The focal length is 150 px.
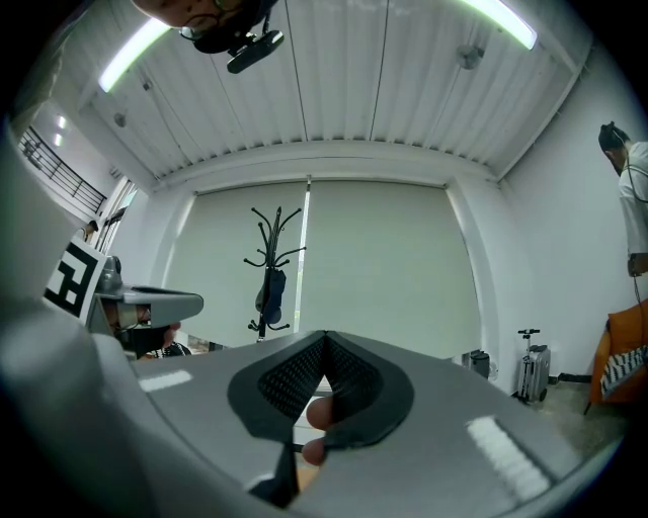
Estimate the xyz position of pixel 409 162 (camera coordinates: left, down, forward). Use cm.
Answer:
(-90.9, -103.8, 142.2)

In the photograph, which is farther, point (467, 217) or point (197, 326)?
point (467, 217)

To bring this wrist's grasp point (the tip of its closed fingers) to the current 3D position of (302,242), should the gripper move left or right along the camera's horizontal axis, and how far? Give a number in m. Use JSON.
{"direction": "left", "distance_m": 0.224}

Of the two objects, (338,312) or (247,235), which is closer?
(338,312)

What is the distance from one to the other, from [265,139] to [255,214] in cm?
91.5

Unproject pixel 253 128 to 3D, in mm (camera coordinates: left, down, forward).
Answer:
(821, -1411, 1308)

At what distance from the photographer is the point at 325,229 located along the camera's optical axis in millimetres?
1416

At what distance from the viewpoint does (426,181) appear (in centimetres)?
153.7

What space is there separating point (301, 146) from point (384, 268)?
1.567 metres

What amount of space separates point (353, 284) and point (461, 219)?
4.747ft

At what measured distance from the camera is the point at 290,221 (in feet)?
4.822

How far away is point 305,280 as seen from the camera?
1.253 metres

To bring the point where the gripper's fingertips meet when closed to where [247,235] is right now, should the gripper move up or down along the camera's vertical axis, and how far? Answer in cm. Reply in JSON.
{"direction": "up", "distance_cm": 26.2}

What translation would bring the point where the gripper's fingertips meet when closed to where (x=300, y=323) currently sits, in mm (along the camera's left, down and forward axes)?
(208, 478, 1026)

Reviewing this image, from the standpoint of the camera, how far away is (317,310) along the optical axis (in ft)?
3.823

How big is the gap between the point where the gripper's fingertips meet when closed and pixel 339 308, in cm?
112.0

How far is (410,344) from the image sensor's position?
1025 millimetres

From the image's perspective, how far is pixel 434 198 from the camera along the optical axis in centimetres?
150.6

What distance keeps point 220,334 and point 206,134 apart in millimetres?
2208

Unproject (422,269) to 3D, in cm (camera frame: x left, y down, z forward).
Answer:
(-84.8, 12.4, 123.3)

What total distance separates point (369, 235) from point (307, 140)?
1287 millimetres

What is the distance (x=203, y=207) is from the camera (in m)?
1.641

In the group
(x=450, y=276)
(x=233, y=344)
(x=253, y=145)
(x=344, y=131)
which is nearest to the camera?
(x=233, y=344)

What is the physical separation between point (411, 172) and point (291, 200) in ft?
4.618

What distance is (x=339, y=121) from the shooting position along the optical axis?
1277 mm

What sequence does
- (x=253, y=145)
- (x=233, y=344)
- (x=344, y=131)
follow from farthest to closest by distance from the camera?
1. (x=253, y=145)
2. (x=344, y=131)
3. (x=233, y=344)

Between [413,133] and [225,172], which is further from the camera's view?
[225,172]
